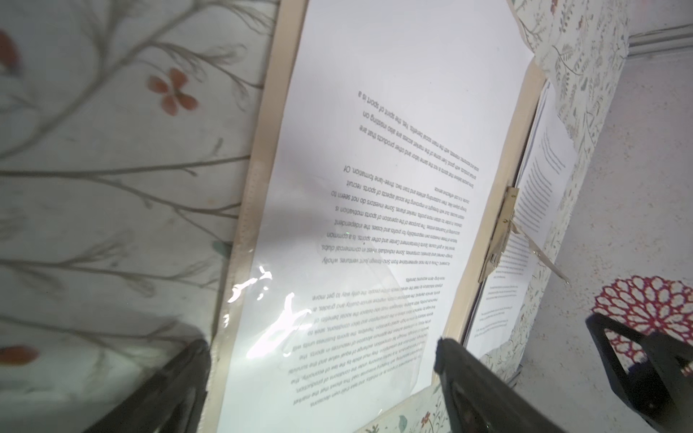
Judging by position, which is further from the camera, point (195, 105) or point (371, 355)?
point (371, 355)

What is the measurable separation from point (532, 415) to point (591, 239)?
75.2 centimetres

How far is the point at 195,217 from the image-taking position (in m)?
0.08

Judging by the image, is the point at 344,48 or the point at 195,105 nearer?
the point at 195,105

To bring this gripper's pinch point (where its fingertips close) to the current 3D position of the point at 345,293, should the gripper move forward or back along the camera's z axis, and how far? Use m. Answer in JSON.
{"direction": "forward", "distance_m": 0.045}

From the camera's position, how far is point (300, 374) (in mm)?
131

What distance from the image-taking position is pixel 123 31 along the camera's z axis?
6.3cm

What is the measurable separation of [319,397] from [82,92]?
168 millimetres

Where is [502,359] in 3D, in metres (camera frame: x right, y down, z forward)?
(0.334, 0.255, 0.456)

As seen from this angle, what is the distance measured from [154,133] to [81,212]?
0.03m

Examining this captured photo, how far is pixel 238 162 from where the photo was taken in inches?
3.45

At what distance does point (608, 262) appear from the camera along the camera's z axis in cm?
53.5

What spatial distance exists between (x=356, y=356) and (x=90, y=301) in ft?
0.46

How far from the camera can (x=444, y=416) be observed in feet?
1.01

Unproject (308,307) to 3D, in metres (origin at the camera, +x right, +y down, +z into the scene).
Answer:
(-0.009, 0.045, 0.124)

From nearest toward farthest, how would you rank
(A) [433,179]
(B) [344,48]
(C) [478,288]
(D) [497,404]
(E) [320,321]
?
(D) [497,404] → (B) [344,48] → (E) [320,321] → (A) [433,179] → (C) [478,288]

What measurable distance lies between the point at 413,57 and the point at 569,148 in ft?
1.38

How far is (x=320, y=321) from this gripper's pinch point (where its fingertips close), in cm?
3.8

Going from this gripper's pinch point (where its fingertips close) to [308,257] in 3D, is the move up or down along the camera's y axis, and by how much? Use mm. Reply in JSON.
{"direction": "up", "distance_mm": 32}

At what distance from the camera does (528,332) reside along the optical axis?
1.814 feet

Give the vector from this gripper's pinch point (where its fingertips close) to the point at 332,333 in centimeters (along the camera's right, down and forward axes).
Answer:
(0.4, 1.3, 4.6)

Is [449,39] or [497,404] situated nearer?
[497,404]

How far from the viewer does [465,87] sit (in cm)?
16.4

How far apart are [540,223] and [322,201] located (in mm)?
422

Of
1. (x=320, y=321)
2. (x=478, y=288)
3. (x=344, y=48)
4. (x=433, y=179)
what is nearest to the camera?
(x=344, y=48)

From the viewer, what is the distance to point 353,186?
12.4 cm

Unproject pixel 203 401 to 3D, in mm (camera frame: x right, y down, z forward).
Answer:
(-44, 63, 86)
